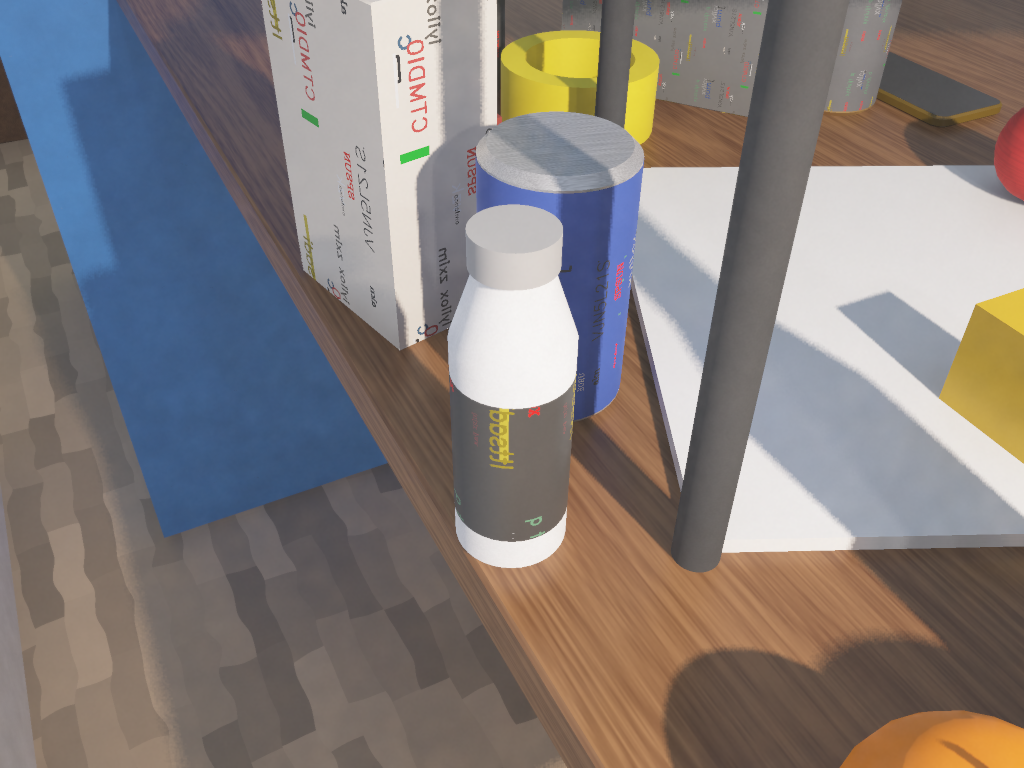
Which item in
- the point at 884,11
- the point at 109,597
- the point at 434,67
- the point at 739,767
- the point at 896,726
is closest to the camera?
the point at 896,726

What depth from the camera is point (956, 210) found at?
559 mm

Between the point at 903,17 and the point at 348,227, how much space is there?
65.6 cm

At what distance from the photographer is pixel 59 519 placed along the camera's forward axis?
4.798ft

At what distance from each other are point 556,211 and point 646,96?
31.5 cm

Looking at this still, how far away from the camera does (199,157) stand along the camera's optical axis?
1.12m

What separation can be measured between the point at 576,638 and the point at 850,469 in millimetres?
142

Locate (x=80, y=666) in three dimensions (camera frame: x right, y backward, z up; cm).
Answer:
(-58.4, -125.8, -38.2)

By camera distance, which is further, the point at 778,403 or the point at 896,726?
the point at 778,403

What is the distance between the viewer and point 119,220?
1.11m

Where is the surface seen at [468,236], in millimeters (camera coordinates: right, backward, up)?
(-13, -282, 45)

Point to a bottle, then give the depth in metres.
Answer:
(512, 388), 0.298 metres

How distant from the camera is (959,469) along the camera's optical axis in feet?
1.27

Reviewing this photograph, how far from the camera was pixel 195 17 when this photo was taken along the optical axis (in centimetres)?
83.9

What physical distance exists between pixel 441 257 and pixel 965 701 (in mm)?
283

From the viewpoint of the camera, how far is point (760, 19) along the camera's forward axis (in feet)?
2.09

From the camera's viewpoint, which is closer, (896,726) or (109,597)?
(896,726)

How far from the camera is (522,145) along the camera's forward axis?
36.0cm
